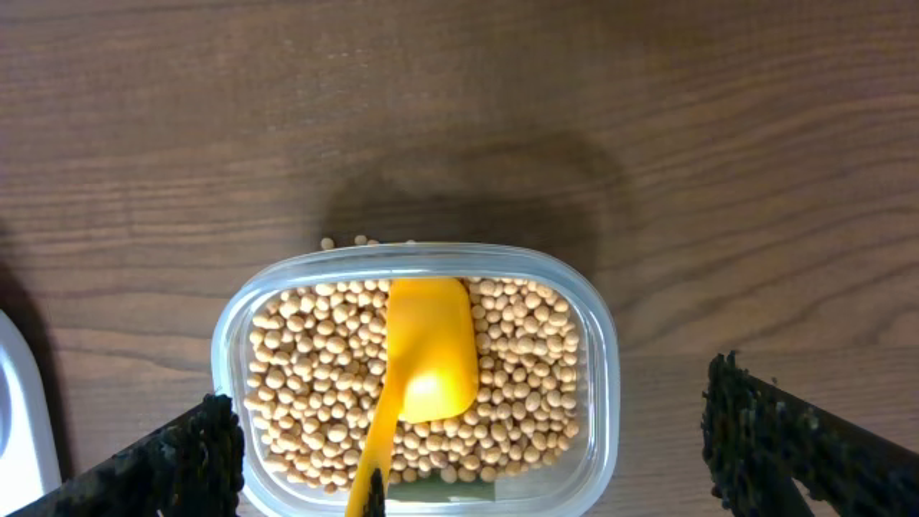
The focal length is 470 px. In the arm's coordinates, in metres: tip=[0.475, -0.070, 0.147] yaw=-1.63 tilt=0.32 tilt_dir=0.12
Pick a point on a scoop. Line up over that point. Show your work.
Scoop: at (431, 352)
Spot straight below the gripper: (470, 311)
Offset right in the image ≈ -0.014 m
Offset up in the image ≈ -0.013 m
Image right, in the arm's axes = (cos(yaw), sin(yaw)) = (cos(-1.63), sin(-1.63)) = (-0.059, -0.998)
Image up, in the arm's axes = (-sin(yaw), cos(yaw)) = (0.998, -0.059)
Move = offset right × image right + offset up × image up = -0.014 × (-0.059, -0.998) + (-0.013) × (0.998, -0.059) = (-0.012, 0.015) m
Goal = tip + move = (0.475, -0.070) + (-0.012, 0.015) = (0.463, -0.055) m
Length of the move = √((-0.012)² + 0.015²) = 0.019 m
Lined up to begin with (within 0.02 m)? 0.019 < 0.02, so yes
